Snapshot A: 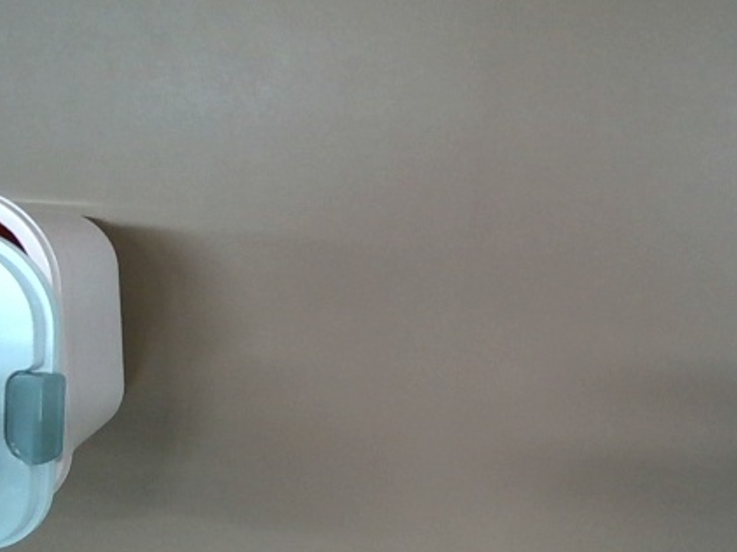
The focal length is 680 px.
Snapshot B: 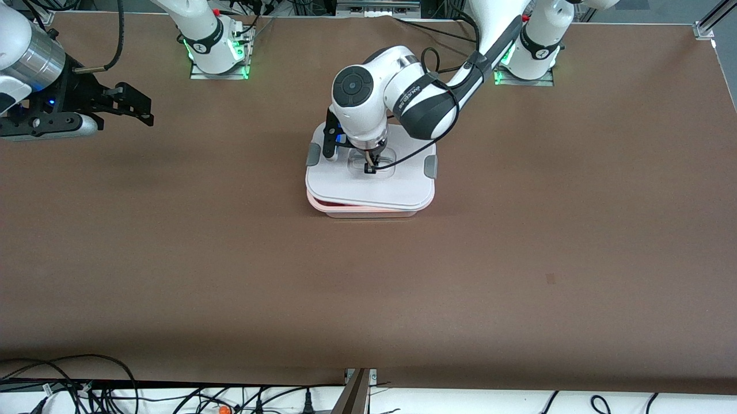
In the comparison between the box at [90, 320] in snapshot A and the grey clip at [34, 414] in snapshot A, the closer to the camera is the grey clip.
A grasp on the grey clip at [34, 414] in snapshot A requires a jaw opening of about 1.5 inches.
